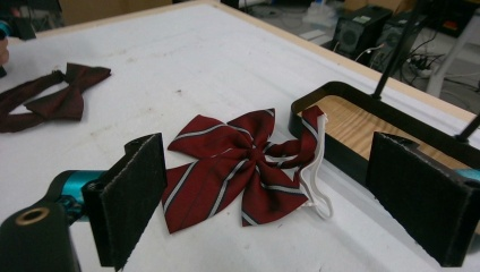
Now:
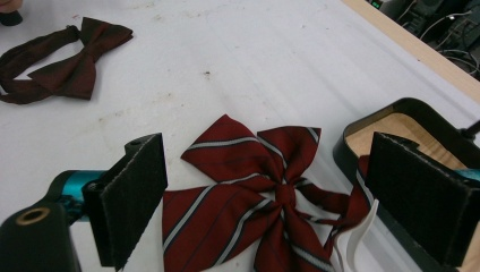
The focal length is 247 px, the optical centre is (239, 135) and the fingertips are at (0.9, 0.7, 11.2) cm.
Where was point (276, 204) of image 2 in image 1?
[251, 162]
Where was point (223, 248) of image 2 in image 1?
[213, 202]
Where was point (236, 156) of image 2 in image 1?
[213, 139]
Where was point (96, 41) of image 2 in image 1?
[82, 77]
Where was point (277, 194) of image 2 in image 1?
[250, 156]
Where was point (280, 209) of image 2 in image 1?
[254, 165]
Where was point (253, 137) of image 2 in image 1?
[224, 124]
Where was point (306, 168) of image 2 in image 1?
[269, 135]
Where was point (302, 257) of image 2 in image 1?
[278, 190]
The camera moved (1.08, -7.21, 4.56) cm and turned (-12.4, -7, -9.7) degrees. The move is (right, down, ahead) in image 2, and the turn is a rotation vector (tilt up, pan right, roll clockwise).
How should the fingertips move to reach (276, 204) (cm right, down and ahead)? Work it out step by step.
Same point in image 1: (251, 162)
Lens distortion: small
Without the rotation = (251, 162) rotated by (12.4, 7, 9.7) degrees = (281, 113)
Shift in y = 113 − 204 = -91 px
Pixels from centre = 113 − 135 = -22 px
Depth = (focal length × move down − pixels from centre × move ahead) ÷ shift = (247 × (-7.21) − (-22) × 4.56) ÷ (-91) = (-1780.87 − (-100.32)) ÷ (-91) = -1680.55 ÷ (-91) = 18.5 cm
Right of the camera = (x − centre x) × depth ÷ focal length = (276 − 239) × 18.5 ÷ 247 = 2.8 cm
Down from the camera = (y − centre y) × depth ÷ focal length = (204 − 135) × 18.5 ÷ 247 = 5.2 cm
Offset = (right, down, depth) − fingertips = (2.8, 5.2, 18.5) − (0.9, 0.7, 11.2) = (1.9, 4.5, 7.3) cm
Between the fingers? no
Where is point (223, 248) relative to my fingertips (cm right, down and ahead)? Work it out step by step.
Same point in image 1: (213, 202)
Lens distortion: small
Without the rotation = (213, 202) rotated by (12.4, 7, 9.7) degrees = (238, 144)
Shift in y = 144 − 248 = -104 px
Pixels from centre = 144 − 135 = 9 px
Depth = (focal length × move down − pixels from centre × move ahead) ÷ shift = (247 × (-7.21) − 9 × 4.56) ÷ (-104) = (-1780.87 − 41.04) ÷ (-104) = -1821.91 ÷ (-104) = 17.5 cm
Right of the camera = (x − centre x) × depth ÷ focal length = (223 − 239) × 17.5 ÷ 247 = -1.1 cm
Down from the camera = (y − centre y) × depth ÷ focal length = (248 − 135) × 17.5 ÷ 247 = 8.0 cm
Offset = (right, down, depth) − fingertips = (-1.1, 8.0, 17.5) − (0.9, 0.7, 11.2) = (-2.0, 7.3, 6.3) cm
Between the fingers? no
